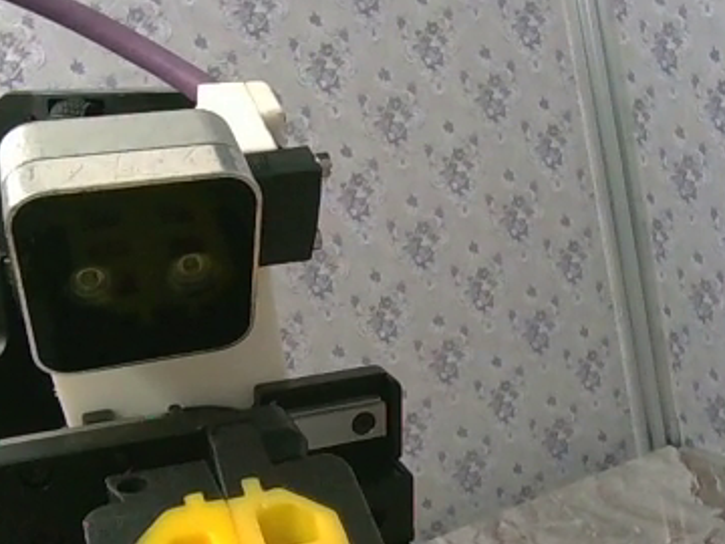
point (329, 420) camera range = 18.5 cm.
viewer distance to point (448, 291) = 85.4 cm.
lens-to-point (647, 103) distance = 85.5 cm.
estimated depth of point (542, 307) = 89.4 cm.
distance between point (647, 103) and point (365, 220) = 32.2 cm.
